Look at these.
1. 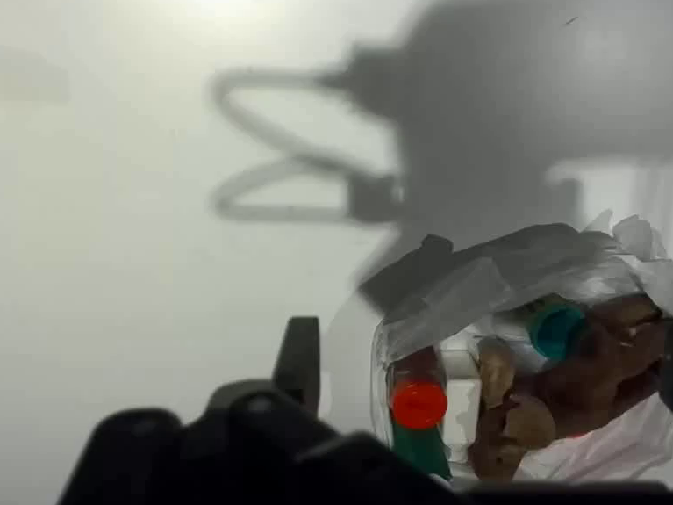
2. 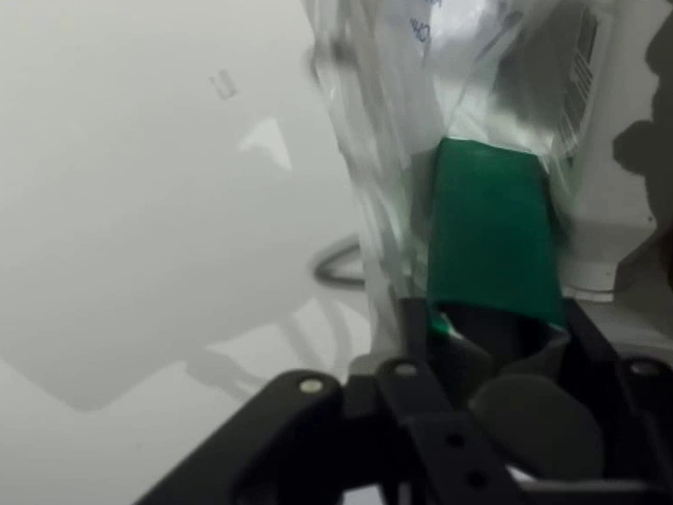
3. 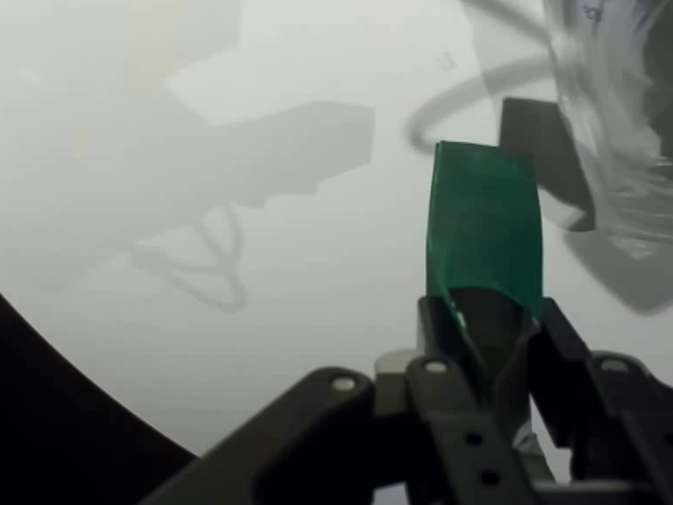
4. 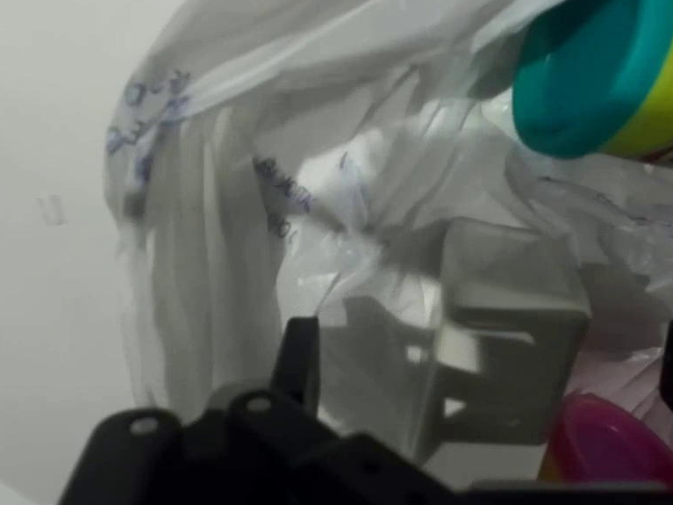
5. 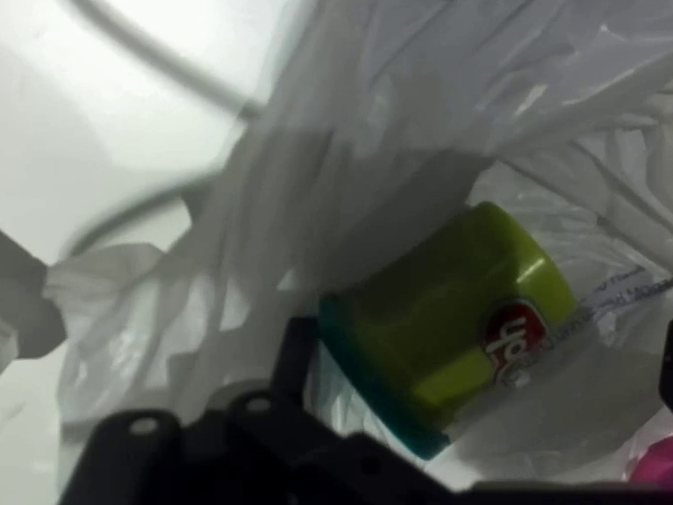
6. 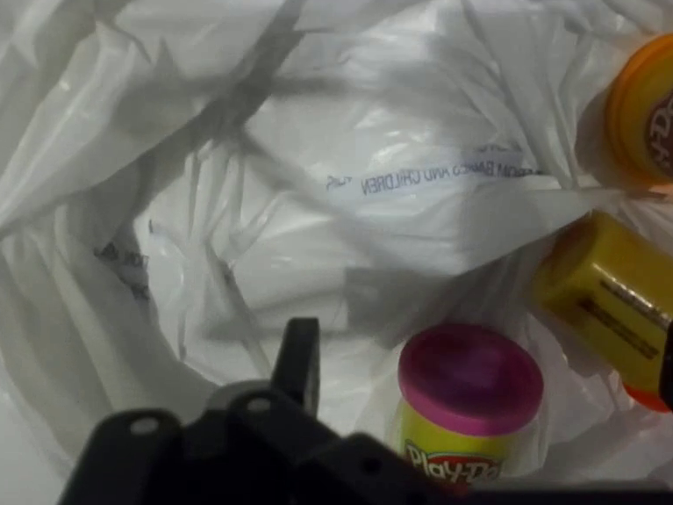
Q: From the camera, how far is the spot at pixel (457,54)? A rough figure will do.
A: 201 mm.
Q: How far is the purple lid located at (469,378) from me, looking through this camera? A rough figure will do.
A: 220 mm or so.
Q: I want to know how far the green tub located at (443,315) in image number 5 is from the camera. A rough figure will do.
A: It's about 149 mm away.
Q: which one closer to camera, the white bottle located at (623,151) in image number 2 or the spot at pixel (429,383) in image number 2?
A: The spot at pixel (429,383) in image number 2, by the look of it.
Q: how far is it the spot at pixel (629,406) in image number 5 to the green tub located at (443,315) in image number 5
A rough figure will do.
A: Somewhere around 86 mm.
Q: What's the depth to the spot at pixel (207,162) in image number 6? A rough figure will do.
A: Estimated at 218 mm.
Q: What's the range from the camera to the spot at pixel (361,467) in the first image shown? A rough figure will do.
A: 91 mm or so.
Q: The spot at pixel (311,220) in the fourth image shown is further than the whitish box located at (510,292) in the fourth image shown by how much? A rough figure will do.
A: Around 44 mm, I think.
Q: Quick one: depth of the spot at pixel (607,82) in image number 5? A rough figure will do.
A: Around 153 mm.
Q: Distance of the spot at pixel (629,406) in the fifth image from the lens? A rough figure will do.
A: 194 mm from the camera.
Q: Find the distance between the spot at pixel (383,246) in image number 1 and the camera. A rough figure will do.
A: 567 mm.
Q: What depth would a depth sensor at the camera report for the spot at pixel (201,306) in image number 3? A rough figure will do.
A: The depth is 509 mm.
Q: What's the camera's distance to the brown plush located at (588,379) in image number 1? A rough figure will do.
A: Estimated at 516 mm.
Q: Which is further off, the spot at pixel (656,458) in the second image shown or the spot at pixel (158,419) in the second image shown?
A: It would be the spot at pixel (158,419) in the second image shown.
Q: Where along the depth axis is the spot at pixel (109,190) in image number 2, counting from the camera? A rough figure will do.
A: The camera is 281 mm from the spot at pixel (109,190) in image number 2.
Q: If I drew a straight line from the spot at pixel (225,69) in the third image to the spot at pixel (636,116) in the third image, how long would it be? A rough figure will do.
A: 237 mm
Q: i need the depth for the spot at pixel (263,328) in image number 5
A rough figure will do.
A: Around 169 mm.
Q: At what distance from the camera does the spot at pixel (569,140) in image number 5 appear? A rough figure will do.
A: Close to 168 mm.
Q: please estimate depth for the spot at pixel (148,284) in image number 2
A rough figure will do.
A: It's 304 mm away.
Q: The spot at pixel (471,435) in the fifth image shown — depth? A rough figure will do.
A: That's 206 mm.
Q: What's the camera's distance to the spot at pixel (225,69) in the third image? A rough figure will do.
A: Its depth is about 390 mm.
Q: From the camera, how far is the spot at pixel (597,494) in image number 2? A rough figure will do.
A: Somewhere near 92 mm.
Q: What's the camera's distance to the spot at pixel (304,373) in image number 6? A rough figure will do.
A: Estimated at 129 mm.
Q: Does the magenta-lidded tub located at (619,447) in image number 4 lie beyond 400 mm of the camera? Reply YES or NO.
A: NO.
